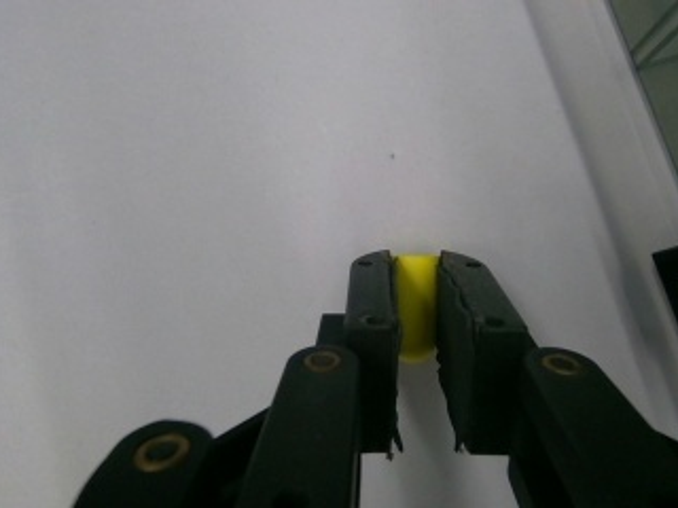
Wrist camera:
Distance of the surface at (659, 81) from the lens in cm?
11
Distance of the surface at (102, 231) from the lens in cm?
13
Distance of the surface at (522, 144) from the lens in cm?
11
Distance of the surface at (471, 284) from the lens in cm?
8
Distance of the surface at (361, 159) from the lens in cm?
12
Distance of the surface at (128, 242) from the lens in cm?
12
From this vantage point, how far off is the surface at (289, 310) in cm?
12
What is the true 3D distance from the surface at (659, 81) to the surface at (522, 144) in cm?
4
